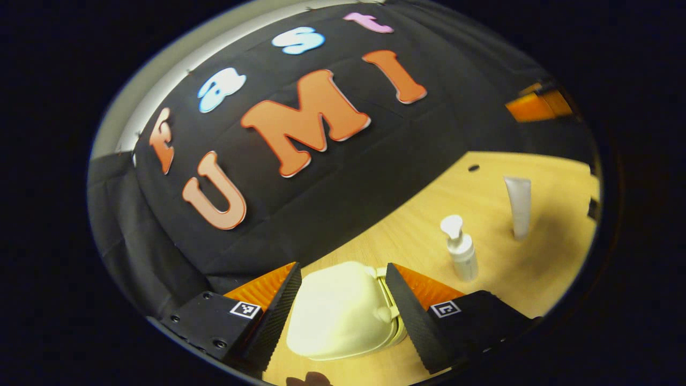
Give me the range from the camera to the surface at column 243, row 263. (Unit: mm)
Roughly 618 millimeters from the viewpoint.

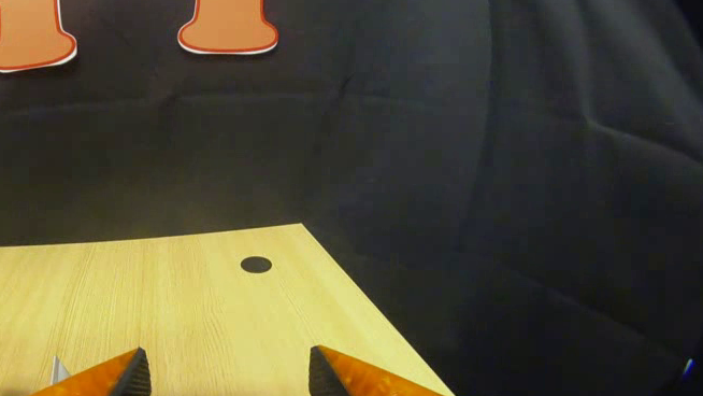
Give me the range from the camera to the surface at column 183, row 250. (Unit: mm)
Roughly 576 millimeters from the viewpoint.

